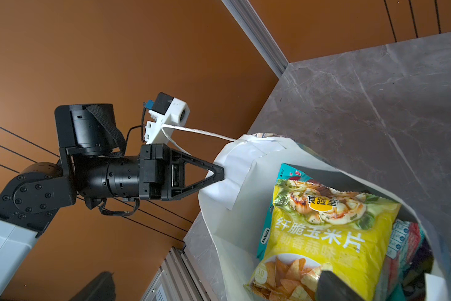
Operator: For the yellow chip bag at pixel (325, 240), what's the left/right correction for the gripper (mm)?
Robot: That's 119 millimetres to the right.
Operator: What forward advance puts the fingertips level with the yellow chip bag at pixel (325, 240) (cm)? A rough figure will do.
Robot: 10 centimetres forward.
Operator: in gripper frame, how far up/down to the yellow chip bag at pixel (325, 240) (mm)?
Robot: You'd move 78 millimetres down.
